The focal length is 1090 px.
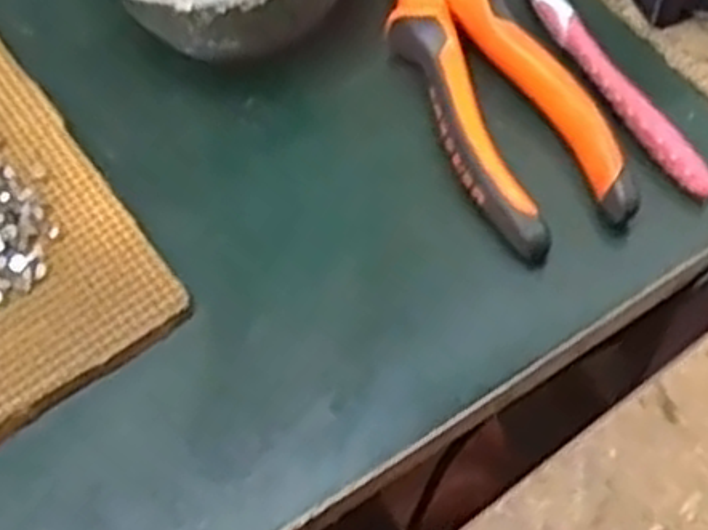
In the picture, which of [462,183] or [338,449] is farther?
[462,183]

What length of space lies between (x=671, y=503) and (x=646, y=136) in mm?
136

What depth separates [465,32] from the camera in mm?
426

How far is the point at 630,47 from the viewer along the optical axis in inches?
17.34

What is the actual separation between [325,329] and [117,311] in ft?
0.247

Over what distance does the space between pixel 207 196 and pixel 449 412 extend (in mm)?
129

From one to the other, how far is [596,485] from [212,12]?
0.222m

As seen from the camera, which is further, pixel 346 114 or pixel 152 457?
pixel 346 114

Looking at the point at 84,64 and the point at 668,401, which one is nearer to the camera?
the point at 668,401

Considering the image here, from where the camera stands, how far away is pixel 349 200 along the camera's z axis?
42.2 centimetres

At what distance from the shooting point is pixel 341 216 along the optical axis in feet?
1.373

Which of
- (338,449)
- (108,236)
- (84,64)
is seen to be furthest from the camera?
(84,64)

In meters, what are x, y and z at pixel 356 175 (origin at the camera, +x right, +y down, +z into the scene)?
(0.001, -0.035, 0.429)

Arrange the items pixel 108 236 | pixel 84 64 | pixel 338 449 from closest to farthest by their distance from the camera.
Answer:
1. pixel 338 449
2. pixel 108 236
3. pixel 84 64

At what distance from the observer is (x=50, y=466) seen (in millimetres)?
378

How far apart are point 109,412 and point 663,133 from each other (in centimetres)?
22.8

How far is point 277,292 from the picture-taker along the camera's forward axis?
405 mm

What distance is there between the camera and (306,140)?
0.439 meters

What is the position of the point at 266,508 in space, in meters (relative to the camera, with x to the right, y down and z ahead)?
(-0.029, 0.082, 0.360)

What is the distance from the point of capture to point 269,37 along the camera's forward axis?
436mm

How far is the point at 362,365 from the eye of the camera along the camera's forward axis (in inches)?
15.08

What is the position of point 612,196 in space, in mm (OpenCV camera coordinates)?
(93, -24, 397)

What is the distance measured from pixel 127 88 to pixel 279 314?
0.389ft
